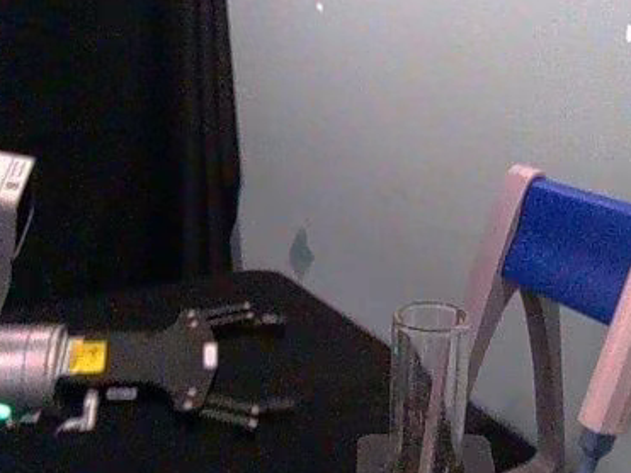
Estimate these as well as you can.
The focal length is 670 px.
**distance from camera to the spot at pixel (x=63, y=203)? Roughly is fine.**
988 mm.

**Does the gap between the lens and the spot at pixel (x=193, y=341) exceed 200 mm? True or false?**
True.

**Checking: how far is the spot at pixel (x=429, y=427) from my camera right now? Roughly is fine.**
135 mm.

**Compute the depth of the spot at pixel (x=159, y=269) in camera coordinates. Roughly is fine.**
1094 mm.

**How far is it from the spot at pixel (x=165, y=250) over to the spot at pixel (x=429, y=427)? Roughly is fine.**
993 mm.

